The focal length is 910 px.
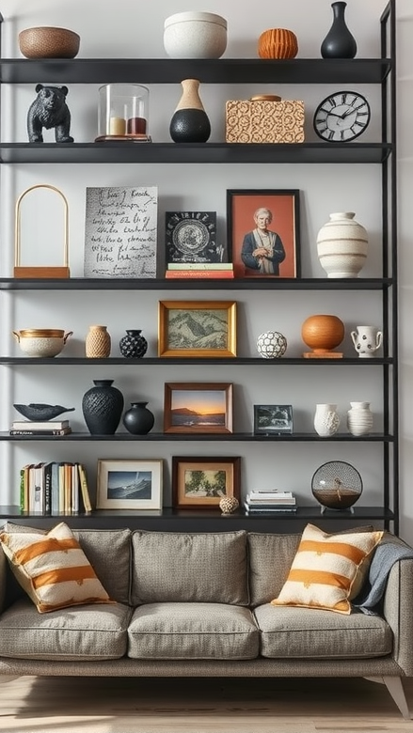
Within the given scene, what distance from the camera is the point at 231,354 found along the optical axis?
13.0ft

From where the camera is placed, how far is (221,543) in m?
3.68

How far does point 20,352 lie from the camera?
4.10 metres

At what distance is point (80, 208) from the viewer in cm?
409

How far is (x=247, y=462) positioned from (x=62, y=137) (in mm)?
1647

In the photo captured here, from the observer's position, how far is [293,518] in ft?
12.5

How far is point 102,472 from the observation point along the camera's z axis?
4.03 m

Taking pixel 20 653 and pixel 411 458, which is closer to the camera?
pixel 20 653

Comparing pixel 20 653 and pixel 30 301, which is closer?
pixel 20 653

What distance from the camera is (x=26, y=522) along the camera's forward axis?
3.86m

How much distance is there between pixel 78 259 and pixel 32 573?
143 centimetres

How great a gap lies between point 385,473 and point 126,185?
1729 millimetres

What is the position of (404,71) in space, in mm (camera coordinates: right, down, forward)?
(894, -1334, 4082)

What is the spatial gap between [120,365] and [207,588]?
105 centimetres

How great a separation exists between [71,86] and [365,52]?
52.8 inches

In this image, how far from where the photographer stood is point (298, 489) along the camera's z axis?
4.10 metres

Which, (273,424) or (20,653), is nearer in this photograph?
(20,653)

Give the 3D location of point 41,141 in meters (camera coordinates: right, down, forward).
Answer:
(-0.70, -0.96, 3.85)

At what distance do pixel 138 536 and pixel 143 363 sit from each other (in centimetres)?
72

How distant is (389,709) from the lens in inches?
135

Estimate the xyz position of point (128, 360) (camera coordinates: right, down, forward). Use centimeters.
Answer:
(-33, -3, 387)
